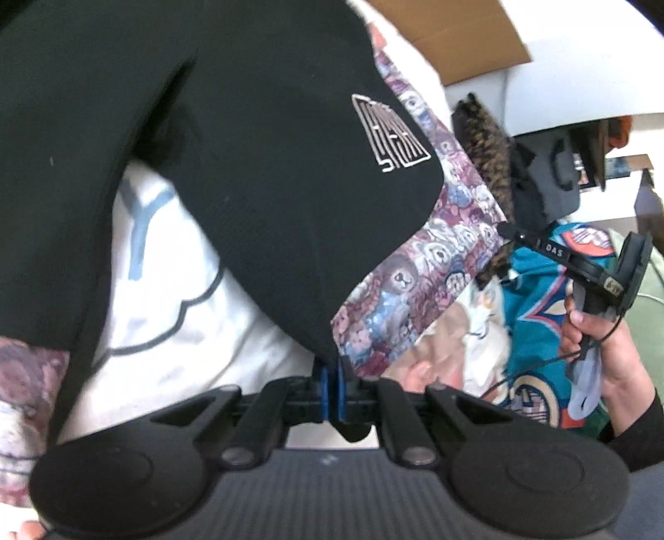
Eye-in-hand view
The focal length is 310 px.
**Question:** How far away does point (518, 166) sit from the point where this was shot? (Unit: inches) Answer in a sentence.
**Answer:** The photo places point (518, 166) at a depth of 23.9 inches.

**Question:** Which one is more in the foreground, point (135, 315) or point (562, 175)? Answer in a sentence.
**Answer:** Of point (135, 315) and point (562, 175), the one in front from the camera's view is point (135, 315).

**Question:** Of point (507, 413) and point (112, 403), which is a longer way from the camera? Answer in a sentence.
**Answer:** Comparing point (112, 403) and point (507, 413), the more distant object is point (112, 403).

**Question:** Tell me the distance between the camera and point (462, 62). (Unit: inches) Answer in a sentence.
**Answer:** Seen from the camera, point (462, 62) lies at a depth of 15.5 inches.

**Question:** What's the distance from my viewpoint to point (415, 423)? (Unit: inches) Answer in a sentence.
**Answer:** The scene depth at point (415, 423) is 2.9 inches.

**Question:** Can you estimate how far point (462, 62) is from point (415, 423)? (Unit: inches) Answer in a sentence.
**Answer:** Measured in 3D, the distance from point (415, 423) to point (462, 62) is 23.4 inches.

